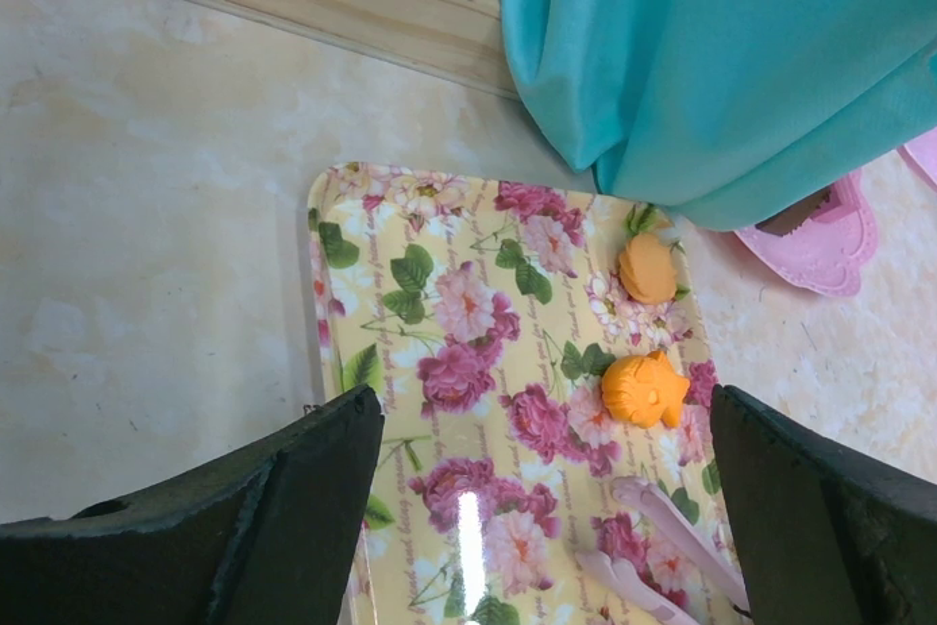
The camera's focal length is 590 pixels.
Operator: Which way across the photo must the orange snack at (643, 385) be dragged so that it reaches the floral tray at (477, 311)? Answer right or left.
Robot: left
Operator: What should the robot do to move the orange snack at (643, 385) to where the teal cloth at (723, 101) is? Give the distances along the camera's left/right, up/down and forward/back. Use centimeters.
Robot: right by 2.1 centimeters, up by 11.5 centimeters, back by 6.1 centimeters
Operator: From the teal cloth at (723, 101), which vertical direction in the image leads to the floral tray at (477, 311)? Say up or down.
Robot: down
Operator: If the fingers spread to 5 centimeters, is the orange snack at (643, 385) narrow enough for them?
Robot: yep
